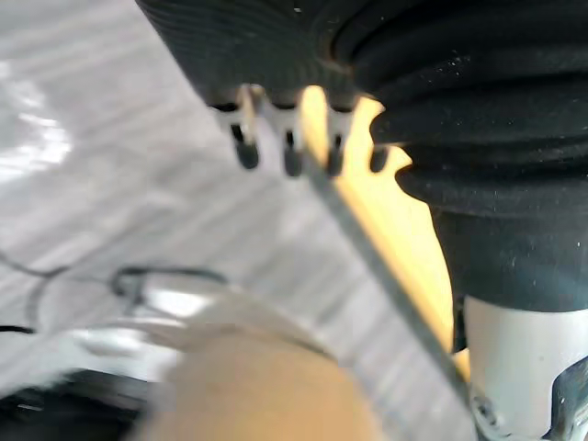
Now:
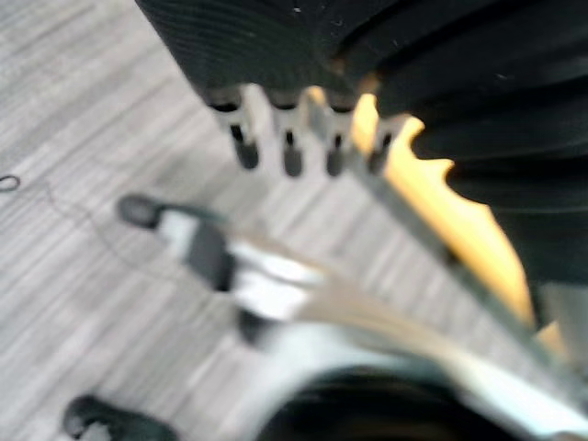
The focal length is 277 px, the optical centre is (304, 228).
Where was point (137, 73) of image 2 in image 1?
[185, 157]
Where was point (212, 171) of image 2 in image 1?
[239, 264]
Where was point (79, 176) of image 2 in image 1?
[101, 255]
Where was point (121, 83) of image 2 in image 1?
[168, 164]
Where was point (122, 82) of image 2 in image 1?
[169, 163]
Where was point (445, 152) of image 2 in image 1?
on the gripper
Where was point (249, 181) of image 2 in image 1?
[274, 278]
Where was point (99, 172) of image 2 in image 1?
[123, 252]
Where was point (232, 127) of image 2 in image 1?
on the gripper
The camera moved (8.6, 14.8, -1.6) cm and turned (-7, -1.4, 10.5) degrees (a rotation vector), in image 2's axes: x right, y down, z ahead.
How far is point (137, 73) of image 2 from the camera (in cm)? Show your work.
In image 1: (185, 157)
Lens distortion: small
Without the rotation = (185, 157) rotated by (7, 1.4, -10.5) degrees = (175, 144)
Parallax in y = 144 - 73 = 71 px
Pixels from centre = 144 - 228 = -84 px
Depth = (focal length * move down - pixels from centre * move ahead) / parallax = (277 * 14.8 - (-84) * (-1.6)) / 71 = (4099.6 - 134.4) / 71 = 3965.2 / 71 = 55.8 cm
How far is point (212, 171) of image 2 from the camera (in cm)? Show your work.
In image 1: (239, 264)
Lens distortion: small
Without the rotation = (239, 264) rotated by (7, 1.4, -10.5) degrees = (251, 240)
Parallax in y = 240 - 171 = 69 px
Pixels from centre = 240 - 228 = 12 px
Depth = (focal length * move down - pixels from centre * move ahead) / parallax = (277 * 14.8 - 12 * (-1.6)) / 69 = (4099.6 - (-19.2)) / 69 = 4118.8 / 69 = 59.7 cm
